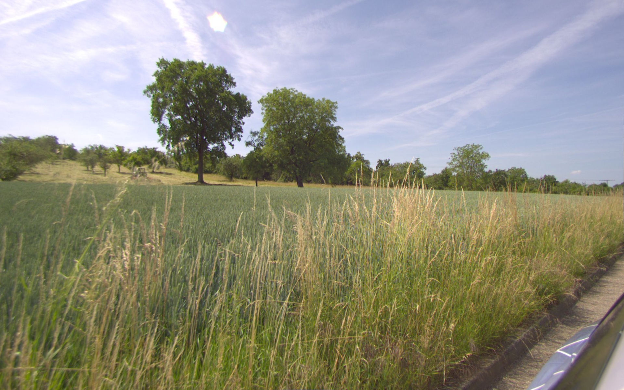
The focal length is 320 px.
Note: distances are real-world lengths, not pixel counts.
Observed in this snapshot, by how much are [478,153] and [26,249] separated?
277ft

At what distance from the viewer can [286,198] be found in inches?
460

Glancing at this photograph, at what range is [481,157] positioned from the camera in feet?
239

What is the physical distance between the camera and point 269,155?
148 feet

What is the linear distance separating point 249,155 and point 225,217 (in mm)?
41246

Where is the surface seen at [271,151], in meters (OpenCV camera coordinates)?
(-5.12, -5.35, 45.62)

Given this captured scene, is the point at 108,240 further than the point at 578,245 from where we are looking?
No

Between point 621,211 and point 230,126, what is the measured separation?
48.3 m

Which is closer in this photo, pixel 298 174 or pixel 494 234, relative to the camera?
pixel 494 234

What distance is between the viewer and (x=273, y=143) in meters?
46.0

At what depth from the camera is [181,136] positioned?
58565mm

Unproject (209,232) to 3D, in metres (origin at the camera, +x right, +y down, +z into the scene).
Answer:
(-1.30, 0.53, 4.27)

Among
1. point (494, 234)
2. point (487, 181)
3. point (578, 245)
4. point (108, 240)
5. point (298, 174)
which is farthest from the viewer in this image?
point (487, 181)

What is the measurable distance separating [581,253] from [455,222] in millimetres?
1927

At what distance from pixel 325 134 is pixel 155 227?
1920 inches

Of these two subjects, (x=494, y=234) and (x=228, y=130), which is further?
(x=228, y=130)

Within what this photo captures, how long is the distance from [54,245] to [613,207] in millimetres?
13100

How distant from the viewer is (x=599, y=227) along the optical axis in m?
7.26

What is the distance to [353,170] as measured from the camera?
249 feet

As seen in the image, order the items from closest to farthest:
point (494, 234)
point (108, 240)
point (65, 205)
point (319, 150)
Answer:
point (108, 240), point (494, 234), point (65, 205), point (319, 150)

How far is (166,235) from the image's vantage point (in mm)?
3925

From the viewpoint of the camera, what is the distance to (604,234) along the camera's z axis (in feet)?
23.4

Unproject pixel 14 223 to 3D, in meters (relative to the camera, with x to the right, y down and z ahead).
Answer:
(-4.31, 0.45, 4.74)
